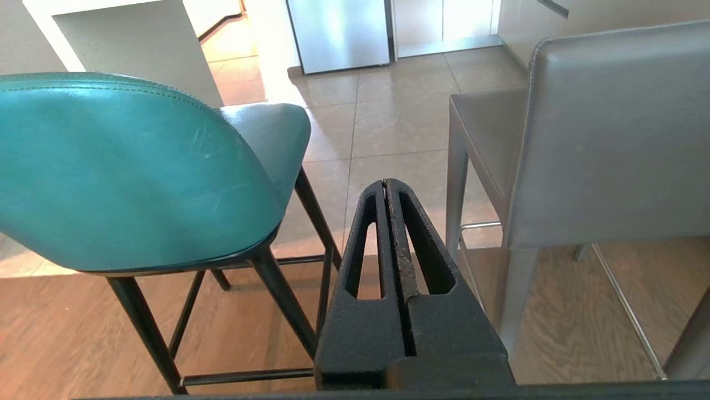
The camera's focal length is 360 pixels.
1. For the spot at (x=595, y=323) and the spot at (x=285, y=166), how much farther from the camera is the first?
0.331 metres.
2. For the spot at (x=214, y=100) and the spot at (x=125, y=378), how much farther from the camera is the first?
0.476 metres.
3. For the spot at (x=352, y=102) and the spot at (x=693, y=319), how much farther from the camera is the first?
1.508 metres.
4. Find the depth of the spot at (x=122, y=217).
0.420 metres.
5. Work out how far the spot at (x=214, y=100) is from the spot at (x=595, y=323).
1.510 metres.
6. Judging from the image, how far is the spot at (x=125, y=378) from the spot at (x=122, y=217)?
0.824 metres.
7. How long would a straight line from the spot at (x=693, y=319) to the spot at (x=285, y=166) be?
0.741 metres.
